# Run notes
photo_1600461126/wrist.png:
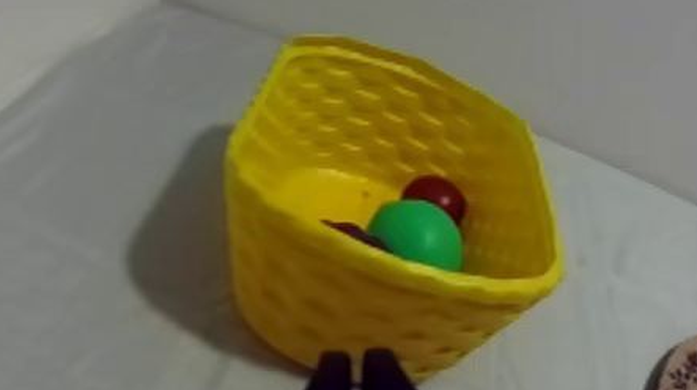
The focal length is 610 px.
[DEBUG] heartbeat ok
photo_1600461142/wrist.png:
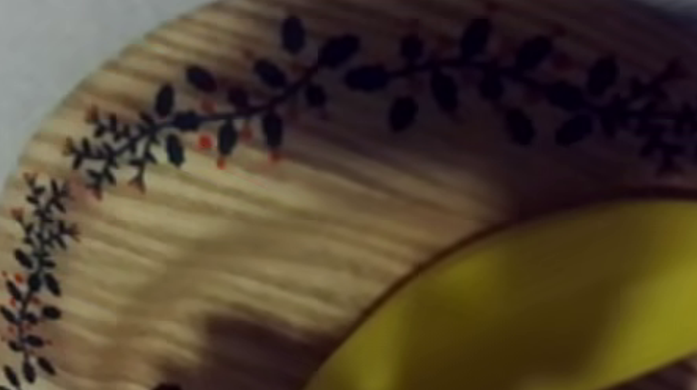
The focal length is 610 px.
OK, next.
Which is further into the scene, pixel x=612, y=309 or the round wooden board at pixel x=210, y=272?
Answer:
The round wooden board at pixel x=210, y=272
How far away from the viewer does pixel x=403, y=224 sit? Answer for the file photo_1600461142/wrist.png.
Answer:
137 mm
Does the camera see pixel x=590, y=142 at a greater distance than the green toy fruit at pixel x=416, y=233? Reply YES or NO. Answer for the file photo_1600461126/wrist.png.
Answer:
YES
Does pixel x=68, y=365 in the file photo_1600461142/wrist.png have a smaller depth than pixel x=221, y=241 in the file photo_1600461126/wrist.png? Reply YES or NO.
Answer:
YES
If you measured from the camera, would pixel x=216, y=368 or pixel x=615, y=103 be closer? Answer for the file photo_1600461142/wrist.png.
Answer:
Pixel x=615, y=103
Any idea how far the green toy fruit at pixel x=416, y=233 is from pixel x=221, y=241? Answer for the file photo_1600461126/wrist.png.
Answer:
130 mm
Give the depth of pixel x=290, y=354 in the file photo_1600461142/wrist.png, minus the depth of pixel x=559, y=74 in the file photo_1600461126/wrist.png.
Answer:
-461 mm
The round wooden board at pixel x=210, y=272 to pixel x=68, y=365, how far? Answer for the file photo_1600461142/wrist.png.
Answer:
71 mm
